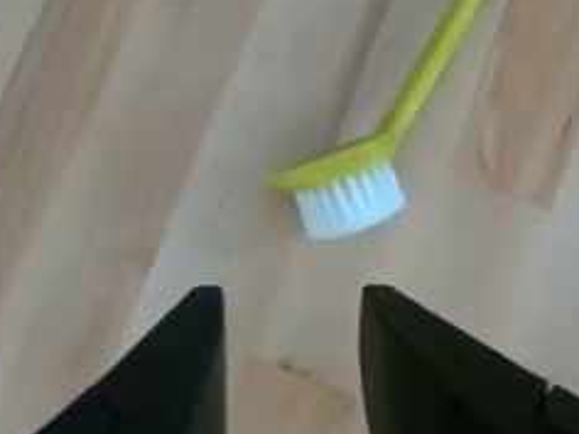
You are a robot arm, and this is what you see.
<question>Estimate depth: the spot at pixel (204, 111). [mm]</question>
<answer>302mm</answer>
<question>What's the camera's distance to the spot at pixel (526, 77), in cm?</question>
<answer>32.1cm</answer>
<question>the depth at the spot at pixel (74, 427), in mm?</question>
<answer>67mm</answer>
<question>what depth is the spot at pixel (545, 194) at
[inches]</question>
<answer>12.4in</answer>
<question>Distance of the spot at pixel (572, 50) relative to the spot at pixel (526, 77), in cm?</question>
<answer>2.3cm</answer>
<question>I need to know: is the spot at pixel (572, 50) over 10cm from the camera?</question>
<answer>Yep</answer>
